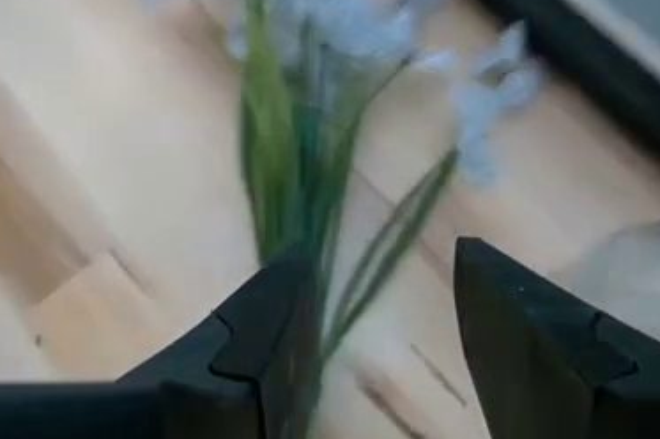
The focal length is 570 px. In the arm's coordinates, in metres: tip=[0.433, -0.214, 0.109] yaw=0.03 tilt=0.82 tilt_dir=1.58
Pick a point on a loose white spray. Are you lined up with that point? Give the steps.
Loose white spray: pixel (308, 41)
Going straight down, the gripper lands at: (360, 348)
Offset right in the picture ≈ -0.020 m
Offset up in the picture ≈ 0.111 m
Picture right, in the arm's axes = (cos(yaw), sin(yaw)) = (cos(0.03), sin(0.03)) = (1.000, 0.030)
Picture up, in the arm's axes = (-sin(yaw), cos(yaw)) = (-0.030, 1.000)
Move = offset right · picture right + offset up · picture up = -0.020 · (1.000, 0.030) + 0.111 · (-0.030, 1.000) = (-0.023, 0.110) m
New position = tip + move = (0.433, -0.214) + (-0.023, 0.110) = (0.410, -0.104) m
Distance to move = √((-0.023)² + 0.110²) = 0.112 m
Lined up (within 0.02 m)? 0.112 ≥ 0.02, so no
